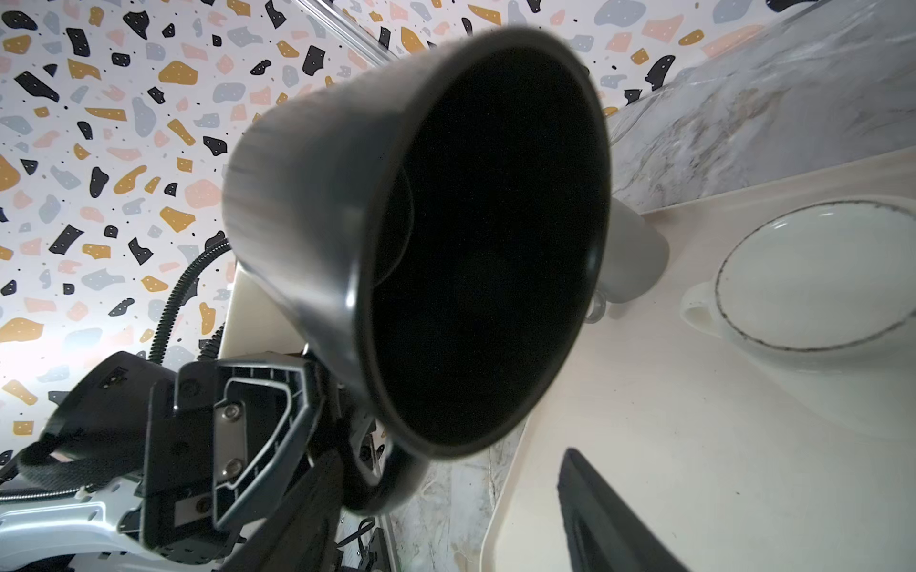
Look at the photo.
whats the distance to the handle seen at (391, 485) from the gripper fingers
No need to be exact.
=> 18 mm
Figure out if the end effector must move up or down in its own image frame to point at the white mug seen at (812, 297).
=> Up
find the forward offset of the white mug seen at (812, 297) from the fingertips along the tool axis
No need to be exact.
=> 60 mm
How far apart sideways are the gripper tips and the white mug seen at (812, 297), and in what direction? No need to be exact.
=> Right: 154 mm
